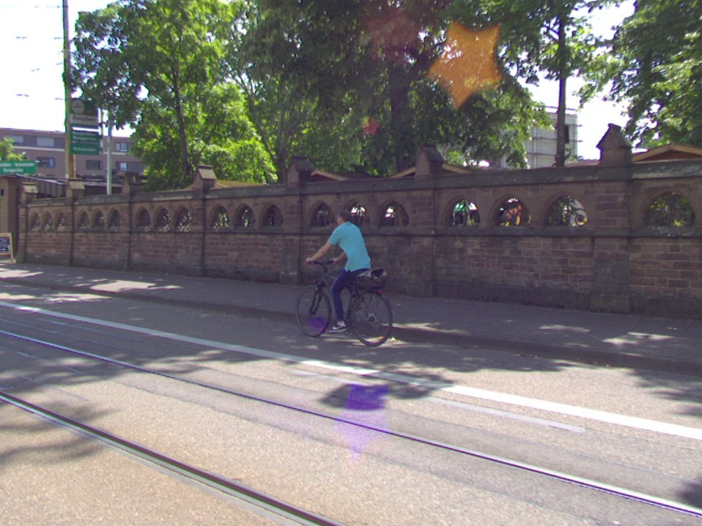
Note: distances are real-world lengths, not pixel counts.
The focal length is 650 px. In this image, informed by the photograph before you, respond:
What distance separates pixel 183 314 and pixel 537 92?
12441mm

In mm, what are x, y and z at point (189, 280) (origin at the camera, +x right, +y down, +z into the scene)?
(-4129, 419, 16749)

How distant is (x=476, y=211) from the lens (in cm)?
1183

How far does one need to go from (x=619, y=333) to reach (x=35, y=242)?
20538 millimetres

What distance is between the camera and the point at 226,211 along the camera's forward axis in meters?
16.1

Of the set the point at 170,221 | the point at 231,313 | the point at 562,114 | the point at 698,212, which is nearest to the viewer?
the point at 698,212

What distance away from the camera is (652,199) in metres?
9.81

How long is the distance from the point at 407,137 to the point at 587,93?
18922 millimetres

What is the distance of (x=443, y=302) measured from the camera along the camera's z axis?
38.8 feet

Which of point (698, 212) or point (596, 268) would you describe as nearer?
point (698, 212)

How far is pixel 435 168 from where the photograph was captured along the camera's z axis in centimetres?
1232

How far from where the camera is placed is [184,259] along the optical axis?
56.8ft

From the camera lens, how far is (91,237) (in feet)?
66.9

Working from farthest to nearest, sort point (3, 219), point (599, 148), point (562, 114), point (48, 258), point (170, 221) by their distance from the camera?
point (3, 219) → point (48, 258) → point (170, 221) → point (562, 114) → point (599, 148)

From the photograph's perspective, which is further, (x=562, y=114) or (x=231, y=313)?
(x=562, y=114)

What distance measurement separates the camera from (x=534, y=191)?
1100cm

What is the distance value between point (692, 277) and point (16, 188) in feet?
85.5

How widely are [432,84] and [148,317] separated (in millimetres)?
11632

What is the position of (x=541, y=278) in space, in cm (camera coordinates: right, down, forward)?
(316, 23, 1093)

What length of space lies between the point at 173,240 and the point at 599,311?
11.4 metres

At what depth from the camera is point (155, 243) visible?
715 inches

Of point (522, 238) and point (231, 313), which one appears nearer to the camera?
point (522, 238)

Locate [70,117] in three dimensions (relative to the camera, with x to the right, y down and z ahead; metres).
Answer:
(-10.05, -5.06, 22.92)
